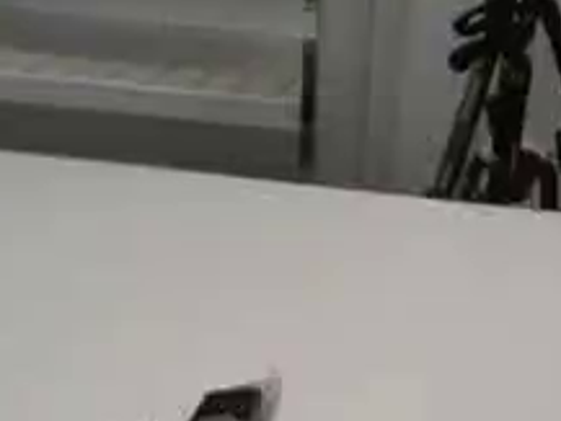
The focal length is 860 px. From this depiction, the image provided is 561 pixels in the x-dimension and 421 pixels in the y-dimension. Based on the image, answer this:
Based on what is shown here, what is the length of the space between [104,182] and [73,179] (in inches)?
0.95

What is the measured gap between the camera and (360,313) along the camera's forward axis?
1.638 ft

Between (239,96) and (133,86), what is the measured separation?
0.142m

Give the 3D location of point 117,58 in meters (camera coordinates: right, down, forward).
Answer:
(-0.238, -0.230, 1.361)

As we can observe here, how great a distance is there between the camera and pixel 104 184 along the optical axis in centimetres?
68.7

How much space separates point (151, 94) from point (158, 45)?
27.3 centimetres

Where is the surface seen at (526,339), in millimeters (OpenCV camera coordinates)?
(139, 73, 470)

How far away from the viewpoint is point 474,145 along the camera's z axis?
3.880 feet

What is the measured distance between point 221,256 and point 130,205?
110mm

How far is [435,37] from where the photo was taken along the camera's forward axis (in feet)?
5.238

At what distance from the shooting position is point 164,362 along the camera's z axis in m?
0.451

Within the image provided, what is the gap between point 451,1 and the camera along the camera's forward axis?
1.573 metres

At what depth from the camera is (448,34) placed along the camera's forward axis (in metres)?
1.591

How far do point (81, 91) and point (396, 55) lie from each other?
645mm

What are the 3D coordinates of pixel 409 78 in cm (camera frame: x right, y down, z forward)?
(24.9, -25.1, 162.0)

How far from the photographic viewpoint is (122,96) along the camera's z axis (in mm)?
1185

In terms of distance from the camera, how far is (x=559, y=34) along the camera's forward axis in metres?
1.186

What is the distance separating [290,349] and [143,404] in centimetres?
8.3
